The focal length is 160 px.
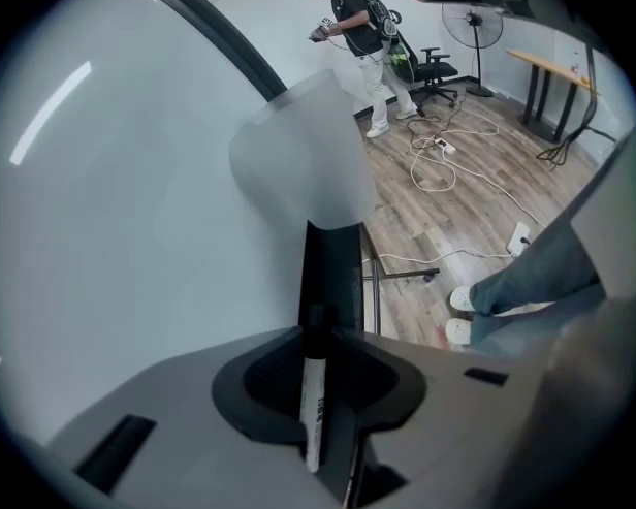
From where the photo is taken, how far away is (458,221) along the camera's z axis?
0.734 metres

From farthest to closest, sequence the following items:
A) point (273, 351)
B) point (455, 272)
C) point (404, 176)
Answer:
1. point (404, 176)
2. point (455, 272)
3. point (273, 351)

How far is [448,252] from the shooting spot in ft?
2.409

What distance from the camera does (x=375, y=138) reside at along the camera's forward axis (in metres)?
1.264

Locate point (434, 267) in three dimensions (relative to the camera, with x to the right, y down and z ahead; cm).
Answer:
(65.2, 7.8, 76.1)

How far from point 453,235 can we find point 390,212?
42.1cm

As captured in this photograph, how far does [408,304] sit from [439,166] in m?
0.985

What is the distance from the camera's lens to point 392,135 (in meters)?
1.171

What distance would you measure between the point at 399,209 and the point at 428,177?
34.4 cm

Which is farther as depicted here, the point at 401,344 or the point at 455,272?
the point at 455,272

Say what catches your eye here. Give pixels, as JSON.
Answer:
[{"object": "whiteboard marker", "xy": [312, 400]}]

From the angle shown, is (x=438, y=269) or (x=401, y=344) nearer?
(x=401, y=344)

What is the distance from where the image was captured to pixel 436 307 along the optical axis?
2.317 feet

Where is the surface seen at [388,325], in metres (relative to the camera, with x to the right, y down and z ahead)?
(0.402, 0.408, 0.804)

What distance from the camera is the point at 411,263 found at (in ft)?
2.724

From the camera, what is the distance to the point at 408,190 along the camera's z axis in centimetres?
95.1

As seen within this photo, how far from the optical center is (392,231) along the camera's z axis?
36.66 inches

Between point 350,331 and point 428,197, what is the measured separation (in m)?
1.126
